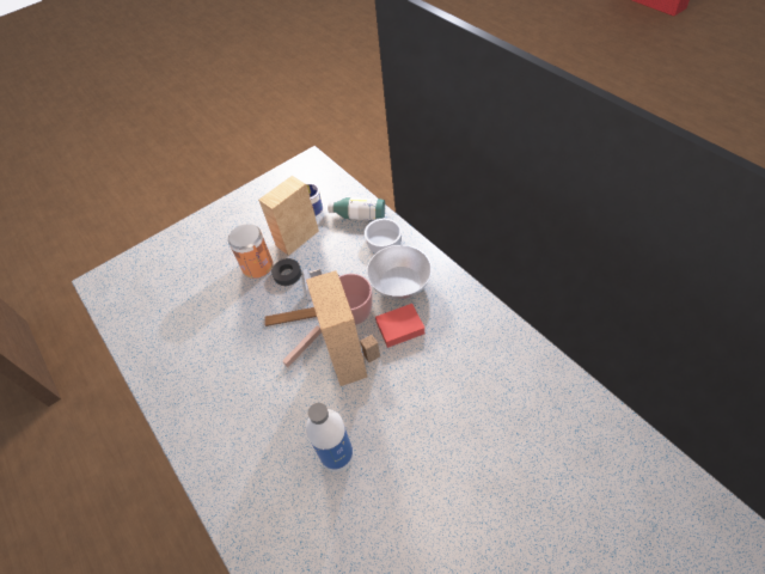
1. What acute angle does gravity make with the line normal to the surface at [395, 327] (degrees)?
0°.
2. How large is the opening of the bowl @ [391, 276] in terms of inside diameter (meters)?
0.135 meters.
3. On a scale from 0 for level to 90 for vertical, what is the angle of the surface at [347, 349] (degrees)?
90°.
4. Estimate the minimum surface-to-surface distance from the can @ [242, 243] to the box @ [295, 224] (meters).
0.031 meters.
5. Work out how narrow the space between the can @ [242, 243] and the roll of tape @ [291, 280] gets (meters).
0.009 meters.
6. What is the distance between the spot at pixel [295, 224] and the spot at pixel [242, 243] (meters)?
0.136 meters.
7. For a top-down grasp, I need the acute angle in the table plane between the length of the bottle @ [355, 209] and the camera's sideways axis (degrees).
10°.
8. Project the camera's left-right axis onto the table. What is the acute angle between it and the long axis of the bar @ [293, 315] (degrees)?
10°.
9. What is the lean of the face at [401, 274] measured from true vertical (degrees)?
90°.
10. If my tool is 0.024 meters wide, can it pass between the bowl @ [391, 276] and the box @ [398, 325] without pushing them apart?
No.
